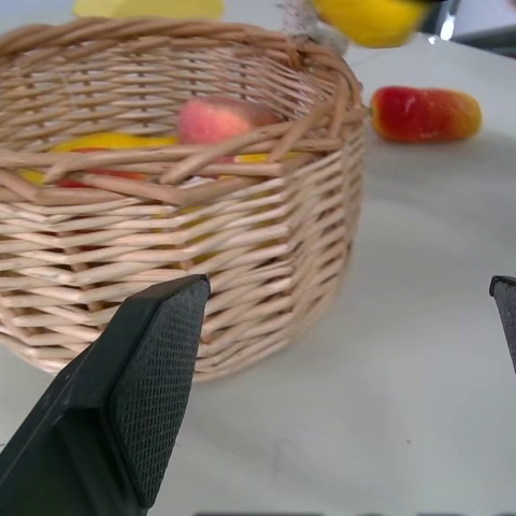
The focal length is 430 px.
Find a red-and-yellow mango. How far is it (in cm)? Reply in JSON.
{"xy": [424, 113], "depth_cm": 36.5}
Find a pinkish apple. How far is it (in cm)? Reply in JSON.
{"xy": [227, 115], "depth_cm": 24.2}
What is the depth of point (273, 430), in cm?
17.0
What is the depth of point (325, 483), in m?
0.157
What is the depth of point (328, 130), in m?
0.157
